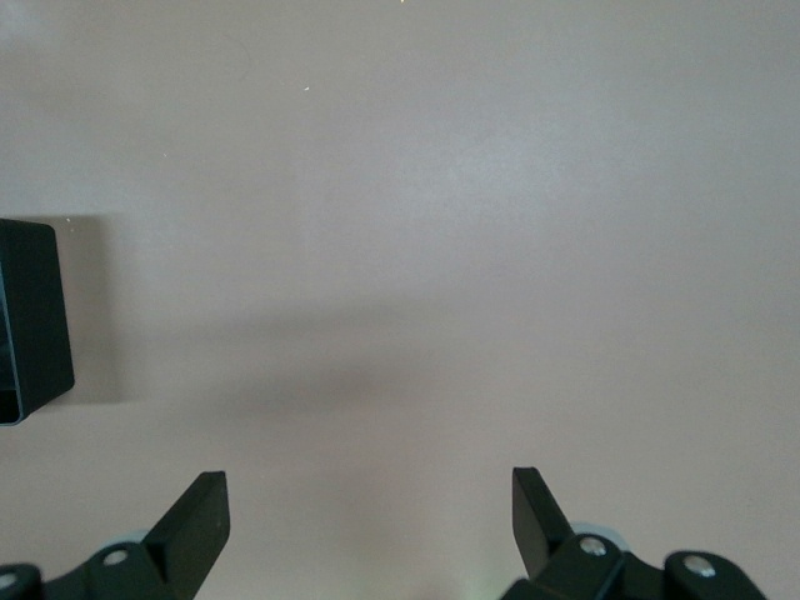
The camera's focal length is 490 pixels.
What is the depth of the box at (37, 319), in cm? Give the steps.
Real size ≈ 22.5 cm
Endpoints: (37, 223), (37, 410)
Size in pixels = 410 − 223 = 187 px
Distance from the camera = focal length × real size ÷ size in pixels = 490 × 22.5 ÷ 187 = 59.0 cm
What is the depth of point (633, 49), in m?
0.569
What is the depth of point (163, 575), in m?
0.114
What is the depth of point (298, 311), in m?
0.630
